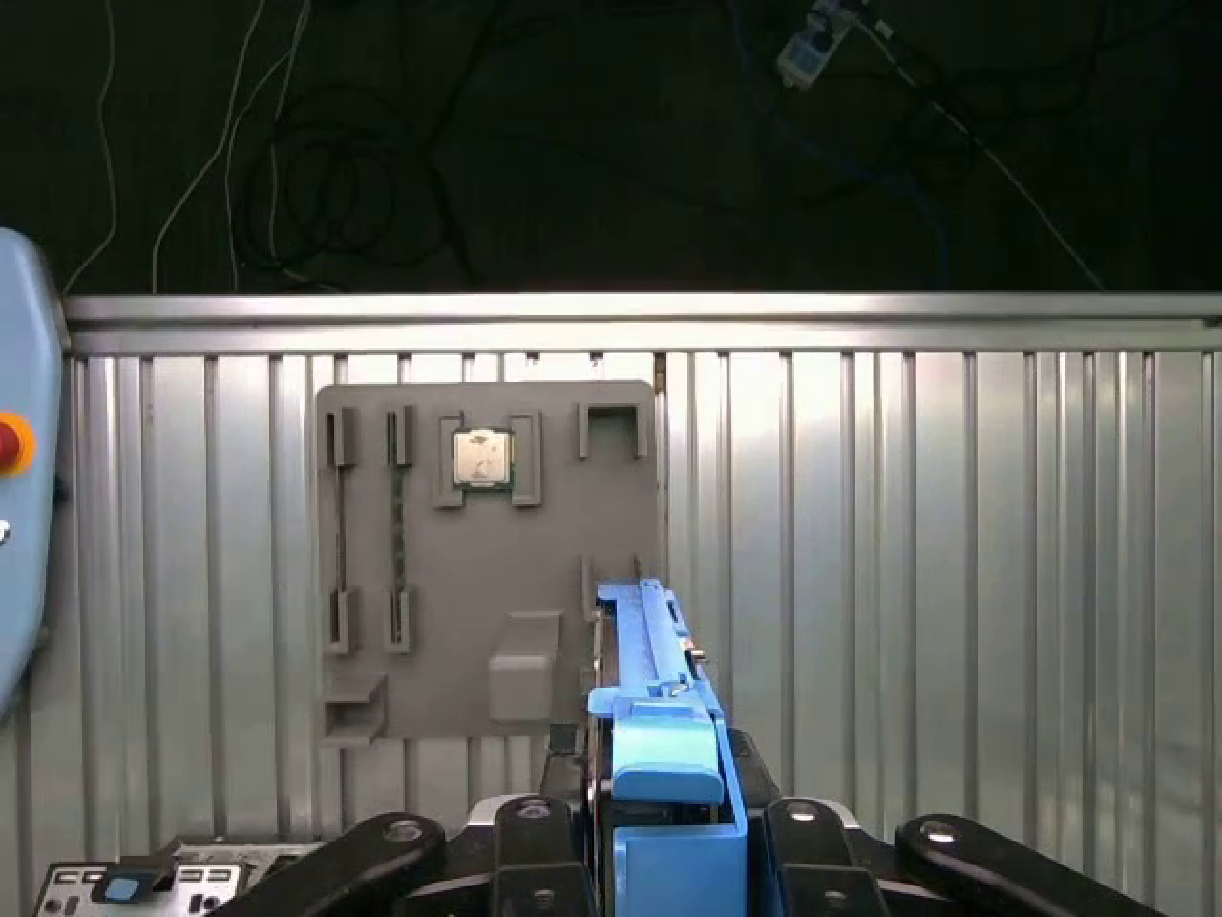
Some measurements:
<question>Measured side to side, is the processor chip near x=482, y=449 larger than 2 centimetres? Yes or no?</question>
<answer>yes</answer>
<question>What is the distance between the camera and the processor chip near x=482, y=449, in cm?</question>
<answer>Looking through the camera, the processor chip near x=482, y=449 is about 45.0 centimetres away.</answer>
